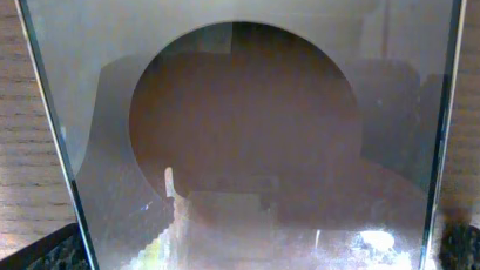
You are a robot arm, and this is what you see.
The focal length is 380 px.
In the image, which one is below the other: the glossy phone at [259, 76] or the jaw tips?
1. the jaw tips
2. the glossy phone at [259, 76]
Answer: 1.
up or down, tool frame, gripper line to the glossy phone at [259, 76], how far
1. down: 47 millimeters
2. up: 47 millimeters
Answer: 2.
